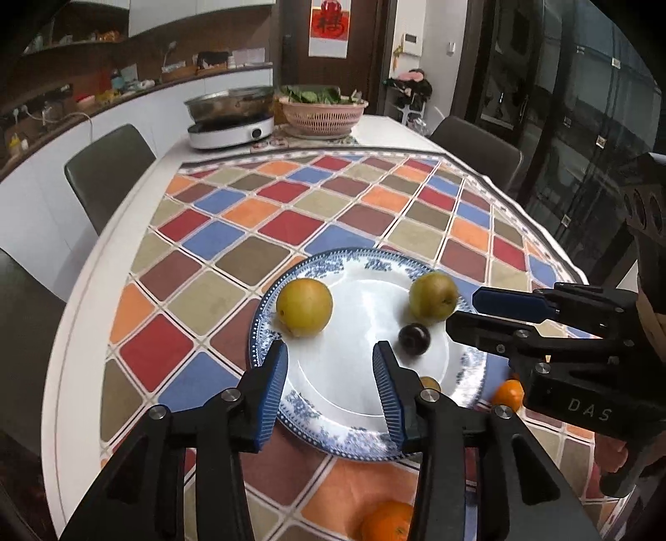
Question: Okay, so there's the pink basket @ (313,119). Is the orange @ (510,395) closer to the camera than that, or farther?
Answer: closer

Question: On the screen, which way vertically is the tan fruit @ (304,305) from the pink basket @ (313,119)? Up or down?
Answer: down

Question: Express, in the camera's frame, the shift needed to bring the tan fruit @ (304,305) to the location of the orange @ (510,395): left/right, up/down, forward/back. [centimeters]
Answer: right by 17.2, then down by 7.8, then back by 3.3

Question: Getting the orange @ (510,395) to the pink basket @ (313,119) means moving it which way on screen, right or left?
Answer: left

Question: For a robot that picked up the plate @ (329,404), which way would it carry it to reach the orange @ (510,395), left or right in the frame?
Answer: right

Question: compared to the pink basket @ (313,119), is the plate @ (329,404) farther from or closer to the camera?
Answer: closer

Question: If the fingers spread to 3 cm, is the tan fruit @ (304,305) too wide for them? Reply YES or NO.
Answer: YES

